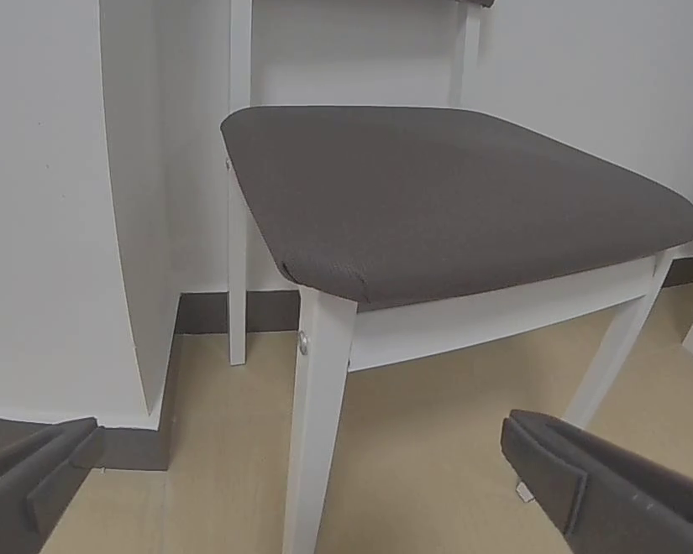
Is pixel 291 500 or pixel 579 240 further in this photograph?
pixel 291 500

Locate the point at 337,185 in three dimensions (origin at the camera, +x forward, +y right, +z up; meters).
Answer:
(0.281, -0.006, 0.059)

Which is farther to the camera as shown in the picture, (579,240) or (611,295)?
(611,295)

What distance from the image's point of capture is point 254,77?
55.7cm

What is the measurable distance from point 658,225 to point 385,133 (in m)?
0.255

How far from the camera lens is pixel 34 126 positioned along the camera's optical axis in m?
0.282

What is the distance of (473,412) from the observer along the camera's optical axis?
2.282 feet

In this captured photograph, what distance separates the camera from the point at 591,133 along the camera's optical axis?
75.8 cm

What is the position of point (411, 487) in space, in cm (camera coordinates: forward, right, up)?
(57.2, 9.1, -28.5)

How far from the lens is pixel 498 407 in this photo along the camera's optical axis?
71.0cm

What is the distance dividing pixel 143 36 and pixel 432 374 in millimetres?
678

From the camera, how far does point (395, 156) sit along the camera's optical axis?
34.7 cm

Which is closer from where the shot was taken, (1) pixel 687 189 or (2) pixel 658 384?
(2) pixel 658 384

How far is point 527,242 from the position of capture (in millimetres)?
242

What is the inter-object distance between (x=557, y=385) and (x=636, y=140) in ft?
1.705

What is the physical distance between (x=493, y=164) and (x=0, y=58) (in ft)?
1.371

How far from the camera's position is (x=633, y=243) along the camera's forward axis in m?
0.280

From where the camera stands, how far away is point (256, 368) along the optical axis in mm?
721

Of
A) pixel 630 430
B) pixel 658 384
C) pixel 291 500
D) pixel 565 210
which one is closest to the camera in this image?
pixel 565 210

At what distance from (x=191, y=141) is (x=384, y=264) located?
0.485 meters

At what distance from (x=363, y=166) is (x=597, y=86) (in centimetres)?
65.4

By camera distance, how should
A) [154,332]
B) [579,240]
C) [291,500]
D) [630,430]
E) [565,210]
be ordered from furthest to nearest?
[630,430] → [154,332] → [291,500] → [565,210] → [579,240]

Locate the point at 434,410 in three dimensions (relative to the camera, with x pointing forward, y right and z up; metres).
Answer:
(0.693, 0.142, -0.214)
